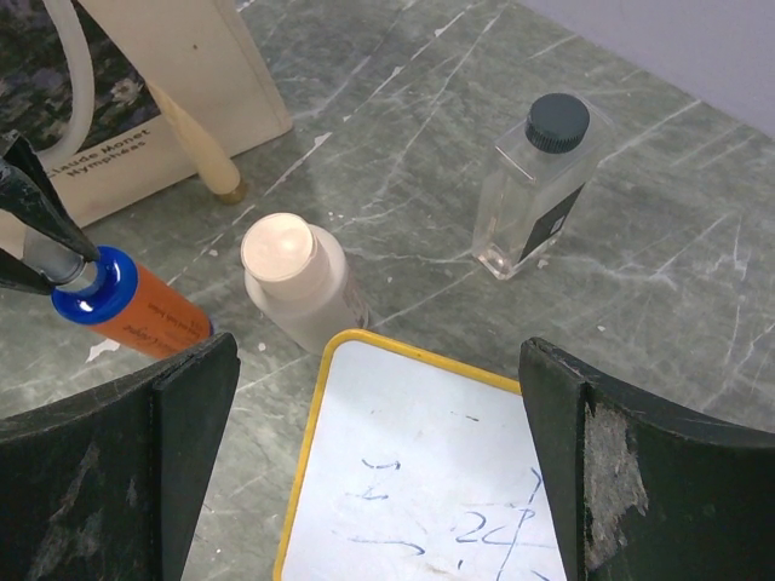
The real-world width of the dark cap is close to 0.036 m.
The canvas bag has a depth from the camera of 0.404 m.
